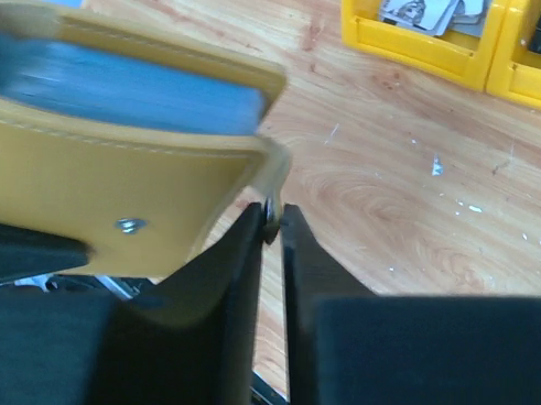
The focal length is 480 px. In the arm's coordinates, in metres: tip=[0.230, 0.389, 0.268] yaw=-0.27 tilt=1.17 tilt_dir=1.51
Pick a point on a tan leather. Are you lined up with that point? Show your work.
Tan leather: at (62, 174)
Going straight down, the gripper lands at: (274, 217)
Offset right in the image ≈ -0.026 m
Offset up in the image ≈ 0.005 m
Image right, in the arm's axes = (cos(yaw), sin(yaw)) = (cos(-0.27), sin(-0.27)) = (0.964, -0.267)
Image up, in the arm's axes = (-sin(yaw), cos(yaw)) = (0.267, 0.964)
Move = offset right × image right + offset up × image up = -0.026 × (0.964, -0.267) + 0.005 × (0.267, 0.964) = (-0.024, 0.012) m
New position = tip + move = (0.230, 0.389) + (-0.024, 0.012) = (0.206, 0.401) m
Distance to move = √((-0.024)² + 0.012²) = 0.027 m
Lined up (within 0.02 m)? 0.027 ≥ 0.02, so no
